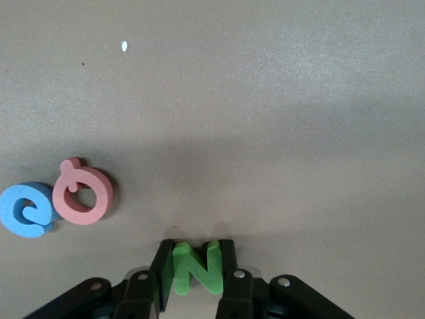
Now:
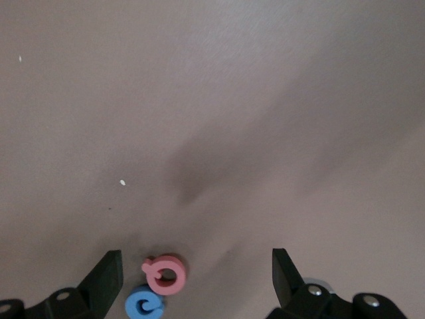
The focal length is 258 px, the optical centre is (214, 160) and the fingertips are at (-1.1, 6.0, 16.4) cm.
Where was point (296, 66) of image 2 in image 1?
out of view
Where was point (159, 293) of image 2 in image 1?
[57, 209]
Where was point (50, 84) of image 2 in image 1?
out of view
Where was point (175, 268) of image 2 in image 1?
[101, 195]
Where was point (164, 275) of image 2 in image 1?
[81, 193]
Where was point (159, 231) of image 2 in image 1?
[117, 138]
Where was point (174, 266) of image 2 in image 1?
[102, 192]
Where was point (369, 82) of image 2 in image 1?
out of view
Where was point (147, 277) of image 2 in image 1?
[59, 179]
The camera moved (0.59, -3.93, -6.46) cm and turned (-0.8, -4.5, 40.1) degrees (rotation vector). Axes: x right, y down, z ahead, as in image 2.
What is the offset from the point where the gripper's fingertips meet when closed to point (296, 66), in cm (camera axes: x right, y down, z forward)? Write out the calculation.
In image 1: out of view, so can't triangulate
Estimated depth ~ 19.7 cm
Right of the camera = (x - centre x) * depth / focal length = (296 - 214) * 19.7 / 258 = 6.3 cm
Down from the camera = (y - centre y) * depth / focal length = (66 - 160) * 19.7 / 258 = -7.2 cm
From the fingertips = (right, down, depth) - fingertips = (6.3, -7.2, 19.7) - (-1.1, 6.0, 16.4) = (7.4, -13.2, 3.3) cm
Between the fingers? no
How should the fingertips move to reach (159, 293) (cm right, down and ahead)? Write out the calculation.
In image 1: (57, 209)
Lens distortion: small
Corrected for the turn = (57, 209) rotated by (0.8, 4.5, -40.1) degrees = (146, 283)
Shift in x = 146 - 159 = -13 px
Pixels from centre = 146 - 214 = -68 px
Depth = (focal length * move right - pixels from centre * move ahead) / shift = (258 * 0.59 - (-68) * (-6.46)) / (-13) = (152.22 - 439.28) / (-13) = -287.06 / (-13) = 22.1 cm
Right of the camera = (x - centre x) * depth / focal length = (159 - 214) * 22.1 / 258 = -4.7 cm
Down from the camera = (y - centre y) * depth / focal length = (293 - 160) * 22.1 / 258 = 11.4 cm
From the fingertips = (right, down, depth) - fingertips = (-4.7, 11.4, 22.1) - (-1.1, 6.0, 16.4) = (-3.6, 5.4, 5.7) cm
Between the fingers? no
